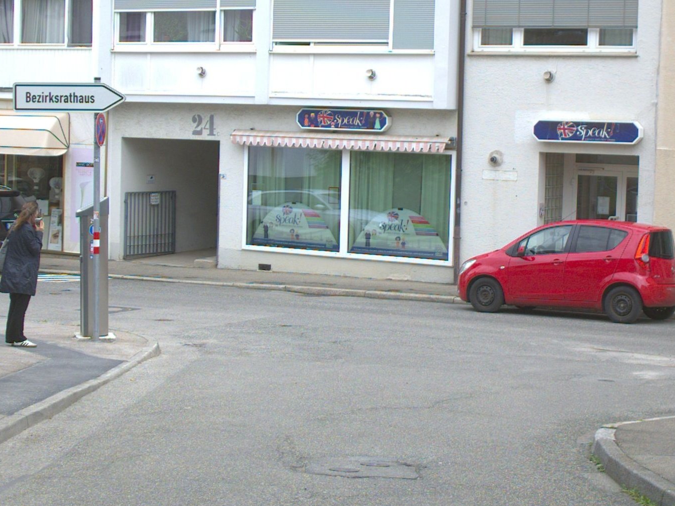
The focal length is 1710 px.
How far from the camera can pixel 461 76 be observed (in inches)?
1240

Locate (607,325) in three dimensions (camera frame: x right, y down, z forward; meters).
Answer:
(4.17, 1.11, 26.55)

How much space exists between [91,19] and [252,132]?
15.8ft

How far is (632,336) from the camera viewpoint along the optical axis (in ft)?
80.6

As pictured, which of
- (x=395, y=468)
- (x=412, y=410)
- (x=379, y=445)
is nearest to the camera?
(x=395, y=468)

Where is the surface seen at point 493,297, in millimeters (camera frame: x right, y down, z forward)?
(2529, 729, 27879)

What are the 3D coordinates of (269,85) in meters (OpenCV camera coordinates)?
(-1.36, -3.30, 33.85)

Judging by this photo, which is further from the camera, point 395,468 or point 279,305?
point 279,305

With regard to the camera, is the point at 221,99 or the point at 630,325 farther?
the point at 221,99

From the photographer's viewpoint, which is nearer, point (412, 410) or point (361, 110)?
point (412, 410)

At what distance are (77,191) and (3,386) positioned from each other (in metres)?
21.6

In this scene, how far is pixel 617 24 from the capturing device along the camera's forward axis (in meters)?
30.4

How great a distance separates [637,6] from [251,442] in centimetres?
1933

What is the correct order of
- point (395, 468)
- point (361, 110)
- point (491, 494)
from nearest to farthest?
point (491, 494) → point (395, 468) → point (361, 110)

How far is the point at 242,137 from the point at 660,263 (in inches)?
432

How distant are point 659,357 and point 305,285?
11.6 m

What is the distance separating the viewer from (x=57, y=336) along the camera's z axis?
22.5 m

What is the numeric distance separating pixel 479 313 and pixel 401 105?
5.65 metres

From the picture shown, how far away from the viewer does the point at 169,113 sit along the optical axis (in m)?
35.6

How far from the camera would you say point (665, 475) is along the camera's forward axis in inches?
450

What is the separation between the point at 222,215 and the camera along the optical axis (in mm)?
39023

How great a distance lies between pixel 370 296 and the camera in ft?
102

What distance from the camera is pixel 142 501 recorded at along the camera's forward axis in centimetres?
965
